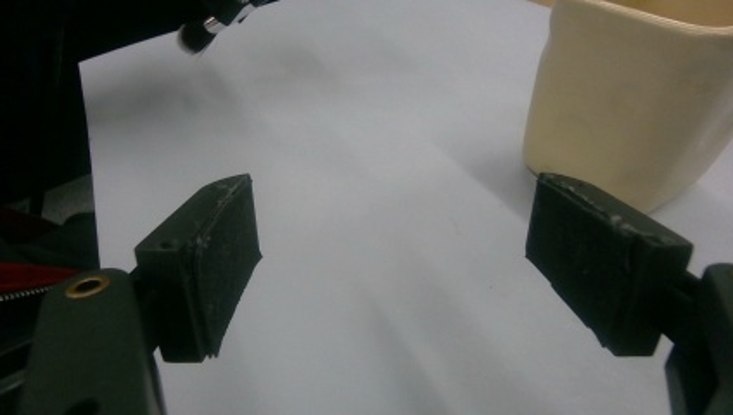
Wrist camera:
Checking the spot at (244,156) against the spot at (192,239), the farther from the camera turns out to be the spot at (244,156).
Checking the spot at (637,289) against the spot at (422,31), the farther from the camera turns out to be the spot at (422,31).
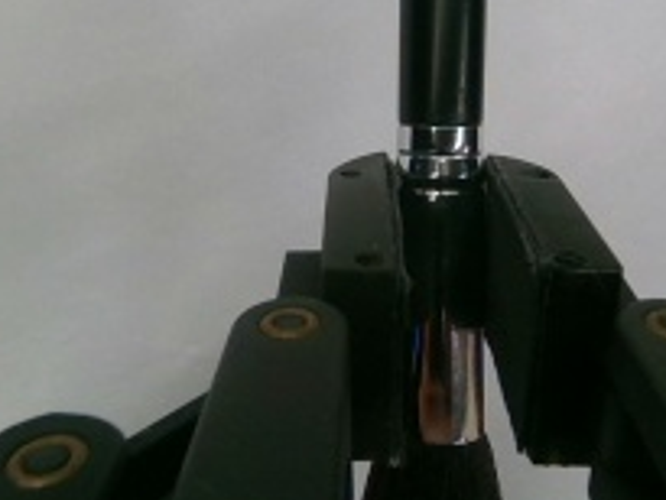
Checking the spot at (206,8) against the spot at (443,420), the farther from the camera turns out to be the spot at (206,8).
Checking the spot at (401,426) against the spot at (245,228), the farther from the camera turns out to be the spot at (245,228).
